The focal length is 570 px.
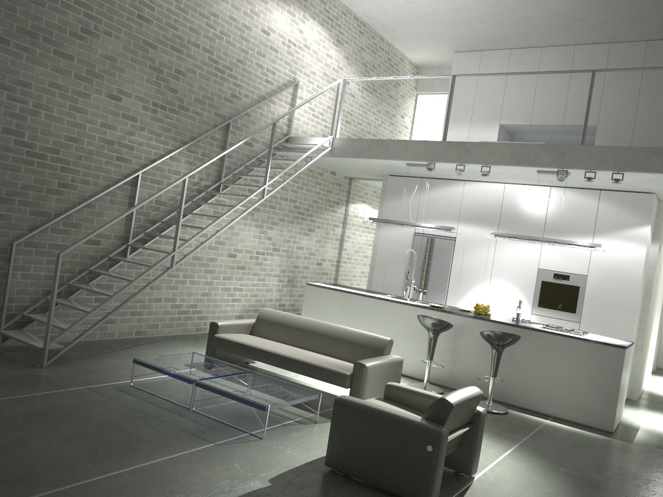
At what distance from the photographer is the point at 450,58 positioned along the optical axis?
12.5 m

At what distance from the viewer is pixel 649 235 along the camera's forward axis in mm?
8003

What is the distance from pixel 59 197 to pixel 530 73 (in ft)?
19.8

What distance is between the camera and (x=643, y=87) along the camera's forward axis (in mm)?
10075

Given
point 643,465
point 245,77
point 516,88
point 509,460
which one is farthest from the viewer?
point 516,88

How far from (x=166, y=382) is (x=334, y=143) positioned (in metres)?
4.85

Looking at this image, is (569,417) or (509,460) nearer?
(509,460)

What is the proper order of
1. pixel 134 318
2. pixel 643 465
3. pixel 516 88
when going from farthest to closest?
pixel 516 88
pixel 134 318
pixel 643 465

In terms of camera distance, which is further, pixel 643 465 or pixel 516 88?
pixel 516 88

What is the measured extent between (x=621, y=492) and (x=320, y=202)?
7.20m

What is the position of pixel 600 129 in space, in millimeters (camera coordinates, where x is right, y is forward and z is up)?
(4877, 10409, 2154)

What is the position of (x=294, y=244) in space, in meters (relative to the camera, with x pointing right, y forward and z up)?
(-0.66, 10.21, 0.06)

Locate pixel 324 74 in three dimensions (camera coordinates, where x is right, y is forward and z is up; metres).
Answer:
(-0.12, 10.30, 3.12)

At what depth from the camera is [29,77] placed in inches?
236

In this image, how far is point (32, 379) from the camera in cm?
517

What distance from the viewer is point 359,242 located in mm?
11244

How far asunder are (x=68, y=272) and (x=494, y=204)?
20.6ft

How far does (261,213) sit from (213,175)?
1.24 meters

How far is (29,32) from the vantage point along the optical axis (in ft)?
19.5

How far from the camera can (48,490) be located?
10.6ft

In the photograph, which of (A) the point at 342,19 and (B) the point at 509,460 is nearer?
(B) the point at 509,460

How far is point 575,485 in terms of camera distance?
15.0 feet

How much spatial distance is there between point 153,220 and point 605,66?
8.41 meters
